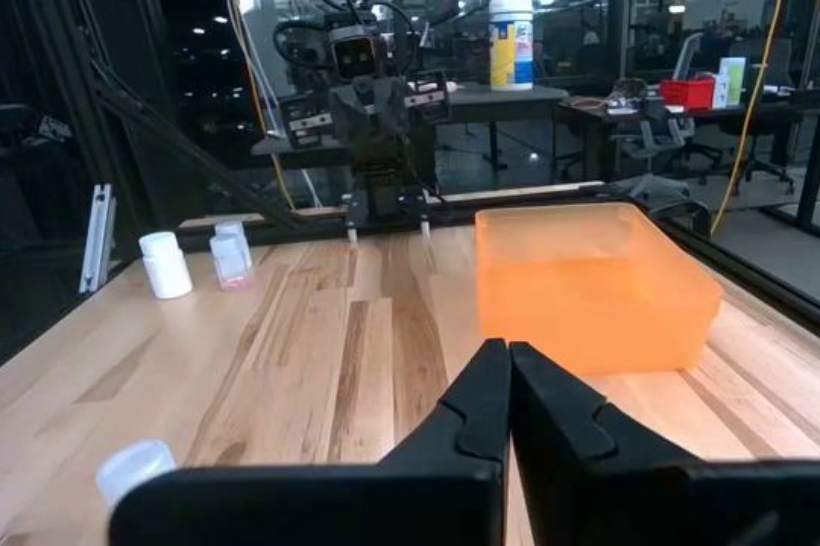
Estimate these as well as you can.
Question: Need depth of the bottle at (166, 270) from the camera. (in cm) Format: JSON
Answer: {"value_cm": 56.2}

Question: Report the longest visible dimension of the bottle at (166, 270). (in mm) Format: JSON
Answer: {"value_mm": 74}

